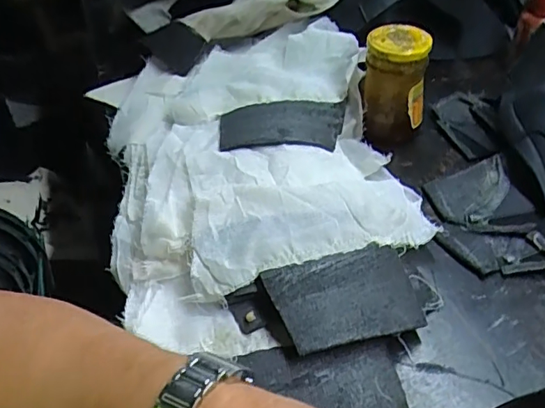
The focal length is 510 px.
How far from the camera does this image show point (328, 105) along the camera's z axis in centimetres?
47.1

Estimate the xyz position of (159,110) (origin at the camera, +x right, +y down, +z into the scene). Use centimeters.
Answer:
(-12.5, -10.4, 56.4)

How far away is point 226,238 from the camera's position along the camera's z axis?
37.3 centimetres

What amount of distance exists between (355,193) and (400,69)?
13.7cm

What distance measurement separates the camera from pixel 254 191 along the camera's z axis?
0.392 meters

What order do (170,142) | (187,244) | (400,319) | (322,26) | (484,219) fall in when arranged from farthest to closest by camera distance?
(322,26) → (170,142) → (484,219) → (187,244) → (400,319)

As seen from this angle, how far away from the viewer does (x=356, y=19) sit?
575 mm

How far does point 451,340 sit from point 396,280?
0.186 feet

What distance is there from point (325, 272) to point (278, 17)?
37.7cm

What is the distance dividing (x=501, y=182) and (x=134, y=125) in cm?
36.7

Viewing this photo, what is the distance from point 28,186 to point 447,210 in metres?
0.692

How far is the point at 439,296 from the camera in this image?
1.252 feet

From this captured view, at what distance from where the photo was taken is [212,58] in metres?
0.582

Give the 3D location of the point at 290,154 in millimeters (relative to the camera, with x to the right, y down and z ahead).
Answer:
(15, -42, 430)

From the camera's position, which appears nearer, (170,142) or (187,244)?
(187,244)

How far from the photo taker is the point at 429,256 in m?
0.409

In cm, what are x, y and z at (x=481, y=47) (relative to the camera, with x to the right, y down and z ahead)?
(25.6, -19.2, 62.4)

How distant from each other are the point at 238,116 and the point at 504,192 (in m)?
0.248

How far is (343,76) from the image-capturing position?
0.498m

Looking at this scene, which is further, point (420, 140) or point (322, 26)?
point (322, 26)

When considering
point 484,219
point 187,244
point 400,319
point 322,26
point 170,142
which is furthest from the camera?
point 322,26

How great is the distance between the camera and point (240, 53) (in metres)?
0.597

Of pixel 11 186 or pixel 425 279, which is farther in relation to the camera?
pixel 11 186
